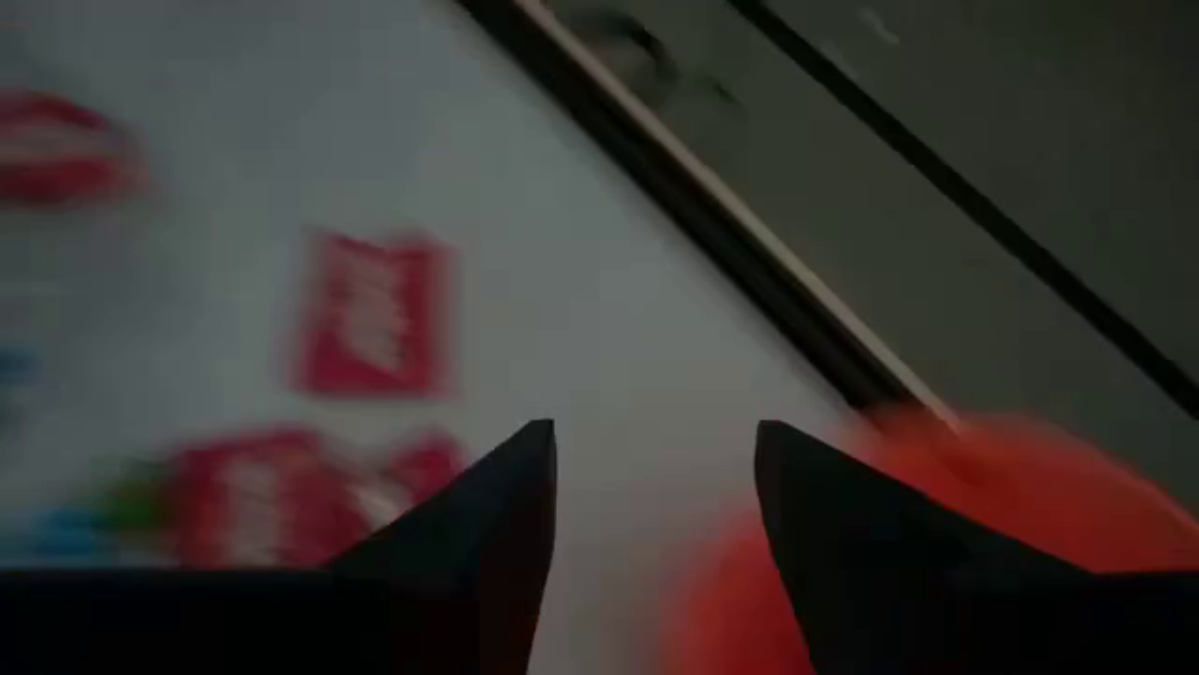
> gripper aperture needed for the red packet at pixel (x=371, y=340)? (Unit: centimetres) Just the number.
6.5
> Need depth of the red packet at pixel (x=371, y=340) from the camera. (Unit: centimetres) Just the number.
30.9
